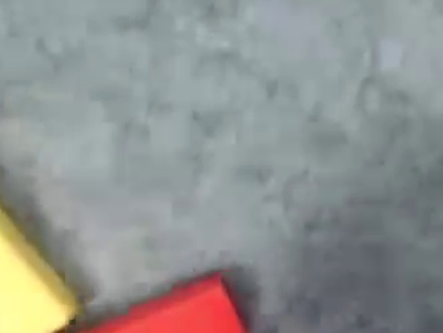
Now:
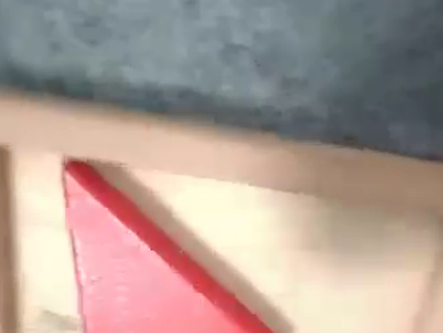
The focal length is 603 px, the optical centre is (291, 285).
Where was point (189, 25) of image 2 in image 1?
out of view
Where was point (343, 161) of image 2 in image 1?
out of view
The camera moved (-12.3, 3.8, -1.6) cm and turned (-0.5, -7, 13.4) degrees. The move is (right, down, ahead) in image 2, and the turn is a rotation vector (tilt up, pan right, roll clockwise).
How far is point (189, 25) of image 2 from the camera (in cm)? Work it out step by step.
Same point in image 1: out of view, so can't triangulate
Depth ≈ 13.0 cm
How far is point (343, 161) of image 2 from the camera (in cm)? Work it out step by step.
Same point in image 1: out of view, so can't triangulate
Depth ≈ 13.1 cm
